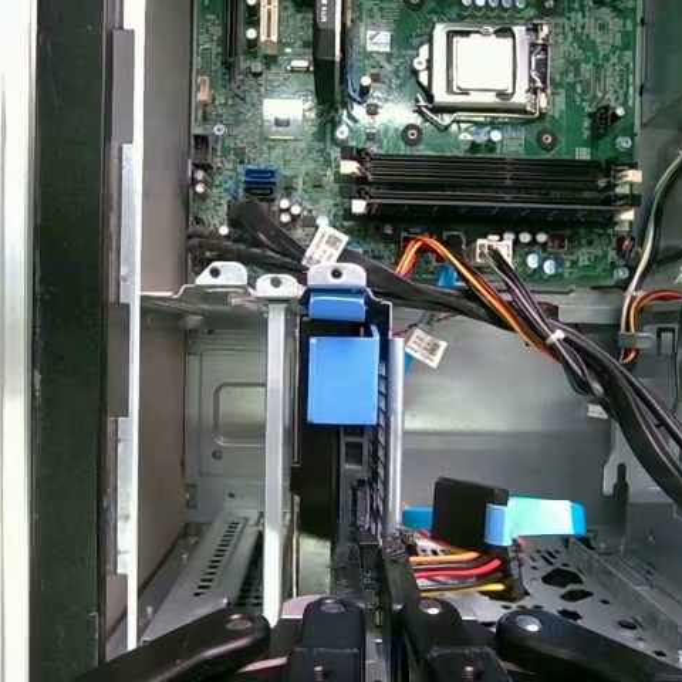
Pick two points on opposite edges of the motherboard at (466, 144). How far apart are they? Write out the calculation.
Real size ~ 24.1 cm
Edges: (193, 144), (632, 144)
Size in pixels = 632 - 193 = 439 px
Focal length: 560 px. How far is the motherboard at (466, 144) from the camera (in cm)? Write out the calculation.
Distance = focal length * real size / size in pixels = 560 * 24.1 / 439 = 30.7 cm
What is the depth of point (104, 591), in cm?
15.4
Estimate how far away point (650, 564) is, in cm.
29.4
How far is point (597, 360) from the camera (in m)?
0.251
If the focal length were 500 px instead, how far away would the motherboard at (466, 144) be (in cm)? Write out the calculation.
Distance = focal length * real size / size in pixels = 500 * 24.1 / 439 = 27.4 cm
